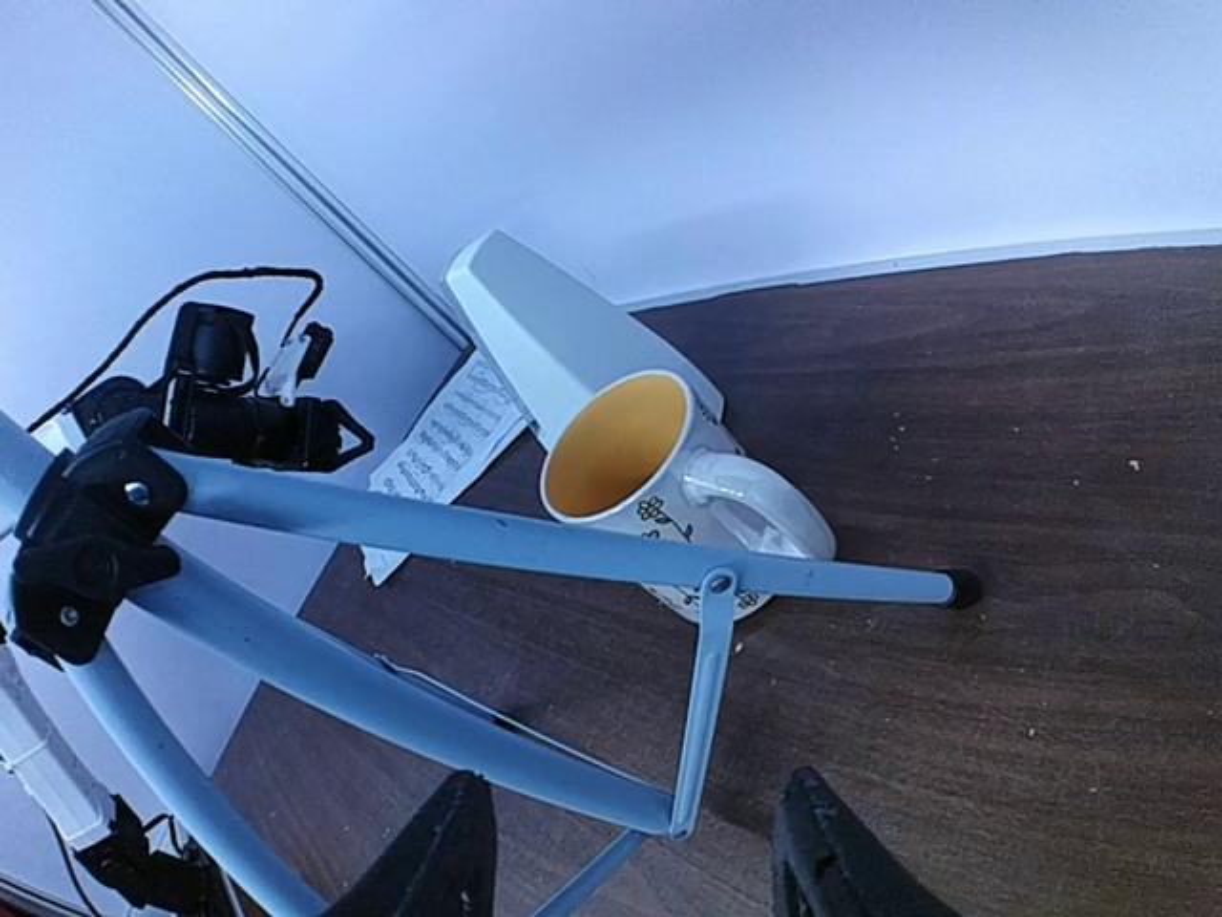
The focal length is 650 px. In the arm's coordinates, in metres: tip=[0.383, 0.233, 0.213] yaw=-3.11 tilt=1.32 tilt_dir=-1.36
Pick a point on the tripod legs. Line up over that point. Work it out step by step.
Tripod legs: at (499, 545)
Going straight down, the gripper lands at: (919, 894)
Error right in the image ≈ -0.036 m
Error up in the image ≈ 0.070 m
Image right, in the arm's axes = (cos(yaw), sin(yaw)) = (cos(-3.11), sin(-3.11)) = (-1.000, -0.032)
Image up, in the arm's axes = (-sin(yaw), cos(yaw)) = (0.032, -1.000)
Move = error right · image right + error up · image up = -0.036 · (-1.000, -0.032) + 0.070 · (0.032, -1.000) = (0.038, -0.069) m
Goal = tip + move = (0.383, 0.233) + (0.038, -0.069) = (0.421, 0.164) m
Length of the move = √(0.038² + (-0.069)²) = 0.079 m
Lined up to begin with (within 0.02 m)? 0.079 ≥ 0.02, so no
